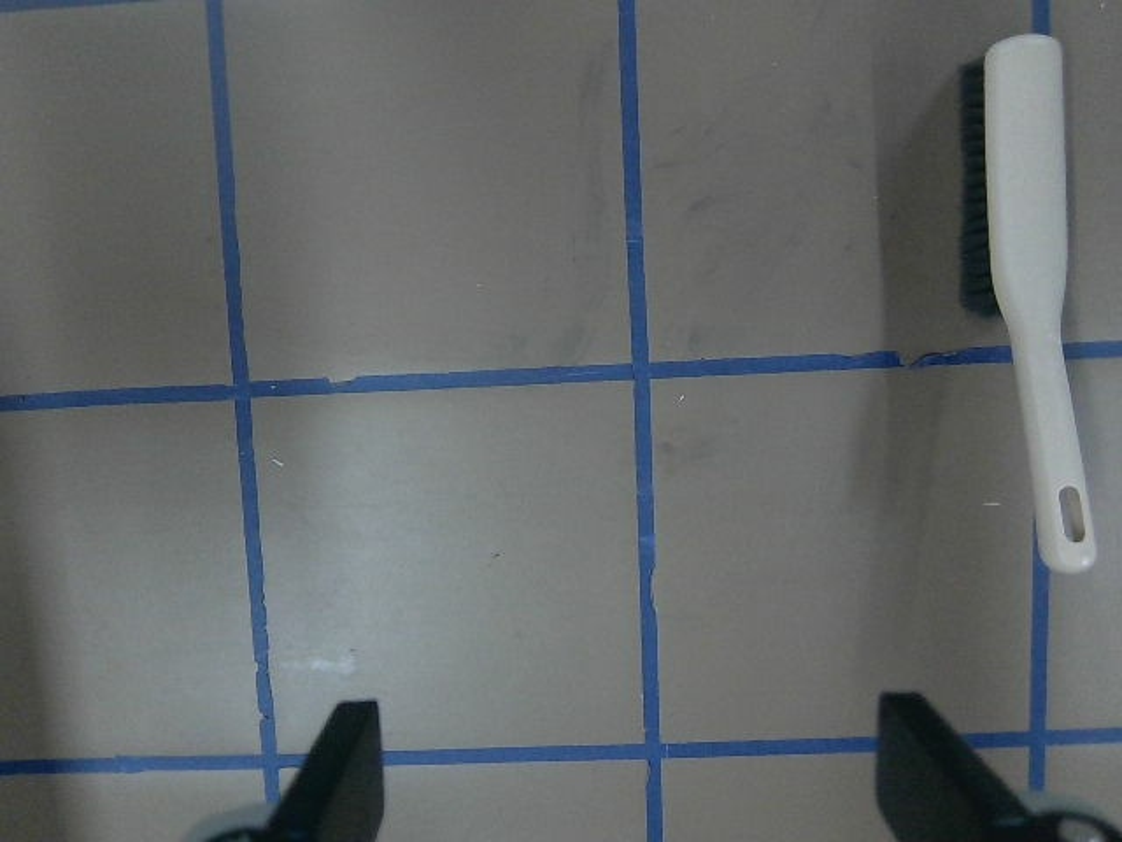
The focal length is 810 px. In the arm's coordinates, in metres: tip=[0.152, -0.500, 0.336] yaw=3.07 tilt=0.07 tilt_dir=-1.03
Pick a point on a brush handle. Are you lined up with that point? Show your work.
Brush handle: pixel (1065, 534)
Spot straight below the gripper: (610, 497)
Gap right in the picture ≈ 0.226 m
Gap up in the picture ≈ -0.011 m
Picture right, in the arm's axes = (cos(yaw), sin(yaw)) = (cos(3.07), sin(3.07)) = (-0.997, 0.072)
Picture up, in the arm's axes = (-sin(yaw), cos(yaw)) = (-0.072, -0.997)
Move = gap right × picture right + gap up × picture up = 0.226 × (-0.997, 0.072) + (-0.011) × (-0.072, -0.997) = (-0.225, 0.027) m
Target = tip + move = (0.152, -0.500) + (-0.225, 0.027) = (-0.073, -0.473) m
Length of the move = √((-0.225)² + 0.027²) = 0.227 m
Lined up (within 0.02 m)? 0.227 ≥ 0.02, so no
